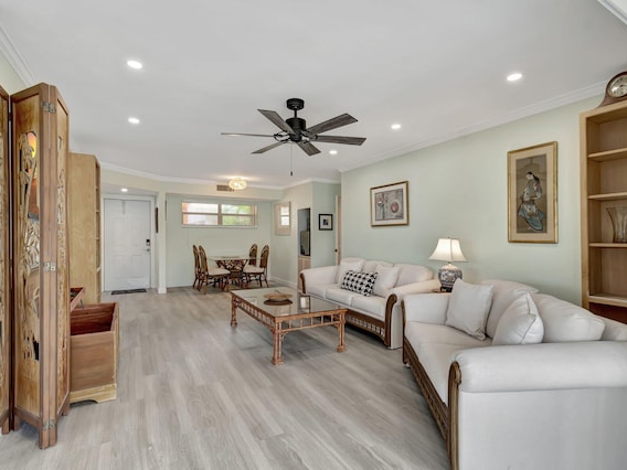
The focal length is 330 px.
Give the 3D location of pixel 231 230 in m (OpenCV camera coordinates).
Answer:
(-2.15, -0.13, 8.65)

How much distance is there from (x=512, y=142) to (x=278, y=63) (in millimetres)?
2637

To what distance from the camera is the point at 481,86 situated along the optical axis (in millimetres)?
2854

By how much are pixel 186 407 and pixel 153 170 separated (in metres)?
5.08

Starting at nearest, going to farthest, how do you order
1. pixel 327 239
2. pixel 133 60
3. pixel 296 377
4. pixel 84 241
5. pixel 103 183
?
1. pixel 133 60
2. pixel 296 377
3. pixel 84 241
4. pixel 103 183
5. pixel 327 239

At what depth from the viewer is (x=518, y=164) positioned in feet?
11.4

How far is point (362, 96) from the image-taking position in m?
3.04

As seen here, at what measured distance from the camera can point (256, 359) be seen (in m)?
3.35

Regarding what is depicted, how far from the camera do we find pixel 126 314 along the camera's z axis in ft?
17.0

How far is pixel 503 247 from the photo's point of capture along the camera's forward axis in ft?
11.9

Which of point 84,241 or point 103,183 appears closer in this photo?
point 84,241

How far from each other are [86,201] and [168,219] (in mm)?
4377

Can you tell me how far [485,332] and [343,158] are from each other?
356cm

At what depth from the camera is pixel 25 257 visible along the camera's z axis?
2017 millimetres

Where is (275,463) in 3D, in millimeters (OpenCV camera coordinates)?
(-211, 1263, 1830)

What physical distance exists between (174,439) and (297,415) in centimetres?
79

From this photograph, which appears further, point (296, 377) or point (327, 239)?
point (327, 239)

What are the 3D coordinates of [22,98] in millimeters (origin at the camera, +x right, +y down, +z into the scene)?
(-1764, -827, 2011)

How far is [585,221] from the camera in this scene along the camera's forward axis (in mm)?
2647

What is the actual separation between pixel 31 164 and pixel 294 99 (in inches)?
79.6

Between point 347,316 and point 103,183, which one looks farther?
point 103,183

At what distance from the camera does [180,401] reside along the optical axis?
2.52 meters

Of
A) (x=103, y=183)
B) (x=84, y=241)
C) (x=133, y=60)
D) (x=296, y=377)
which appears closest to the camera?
(x=133, y=60)
